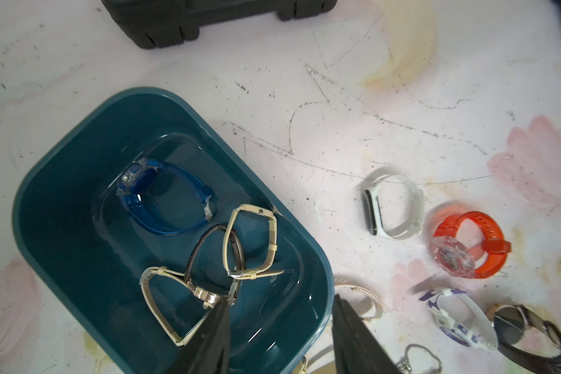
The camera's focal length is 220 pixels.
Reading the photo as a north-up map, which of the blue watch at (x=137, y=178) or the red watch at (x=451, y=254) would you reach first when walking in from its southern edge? the red watch
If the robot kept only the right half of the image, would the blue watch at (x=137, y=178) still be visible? no
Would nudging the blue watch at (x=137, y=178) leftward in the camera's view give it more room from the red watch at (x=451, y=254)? yes
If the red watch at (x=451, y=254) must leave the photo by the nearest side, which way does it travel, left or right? right
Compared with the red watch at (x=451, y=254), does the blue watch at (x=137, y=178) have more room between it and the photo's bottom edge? yes
